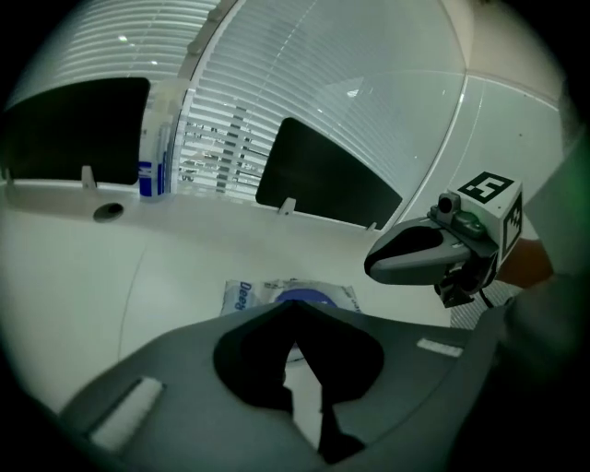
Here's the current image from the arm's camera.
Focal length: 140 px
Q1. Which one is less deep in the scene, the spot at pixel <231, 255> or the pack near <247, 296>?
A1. the pack near <247, 296>

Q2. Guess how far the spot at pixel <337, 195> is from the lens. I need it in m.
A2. 0.48 meters

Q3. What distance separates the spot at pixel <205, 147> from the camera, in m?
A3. 0.27 meters

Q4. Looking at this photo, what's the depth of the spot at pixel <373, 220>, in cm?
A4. 69 centimeters

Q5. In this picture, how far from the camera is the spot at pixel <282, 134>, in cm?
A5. 28 centimeters

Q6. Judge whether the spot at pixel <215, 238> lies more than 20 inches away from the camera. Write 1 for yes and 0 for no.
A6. 0

